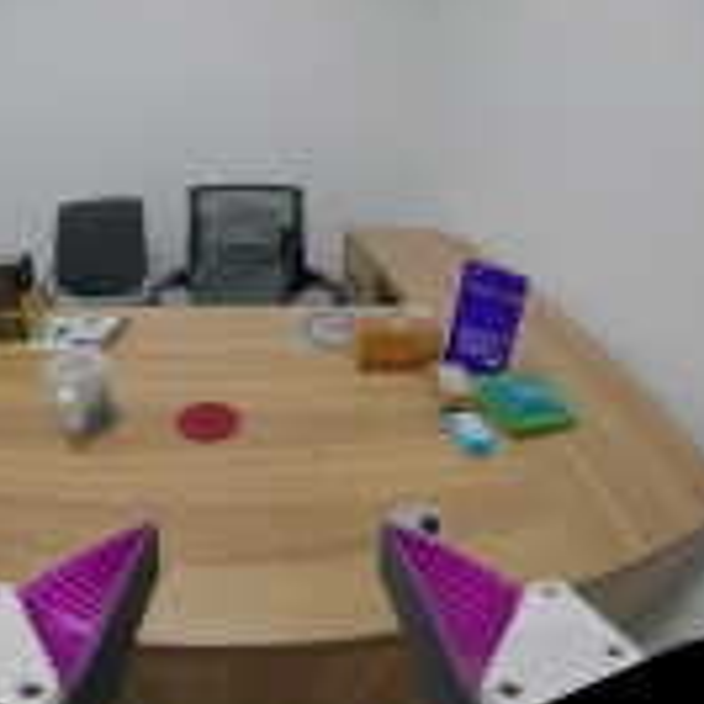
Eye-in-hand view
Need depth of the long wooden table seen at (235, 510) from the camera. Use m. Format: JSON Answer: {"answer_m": 0.495}
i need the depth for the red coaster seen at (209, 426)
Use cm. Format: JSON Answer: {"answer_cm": 62.2}
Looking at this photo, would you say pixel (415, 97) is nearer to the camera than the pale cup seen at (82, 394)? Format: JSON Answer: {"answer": false}
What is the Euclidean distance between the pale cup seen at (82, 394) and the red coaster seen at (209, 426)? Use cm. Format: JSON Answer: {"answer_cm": 18.4}
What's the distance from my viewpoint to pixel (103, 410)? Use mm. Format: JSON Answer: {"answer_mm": 572}
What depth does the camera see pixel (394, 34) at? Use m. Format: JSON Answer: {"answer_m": 1.700}
